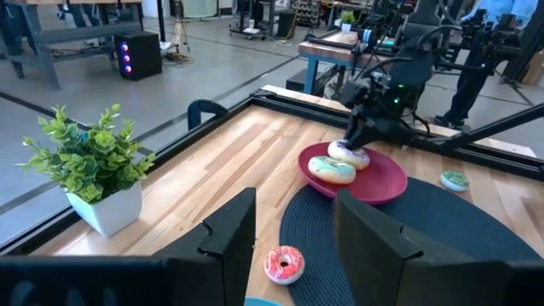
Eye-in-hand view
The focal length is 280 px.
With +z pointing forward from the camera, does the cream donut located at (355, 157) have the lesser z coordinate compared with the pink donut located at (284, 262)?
no
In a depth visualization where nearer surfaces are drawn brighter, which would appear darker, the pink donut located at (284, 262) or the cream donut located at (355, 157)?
the cream donut
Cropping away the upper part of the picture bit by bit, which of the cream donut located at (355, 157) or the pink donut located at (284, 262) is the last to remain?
the pink donut
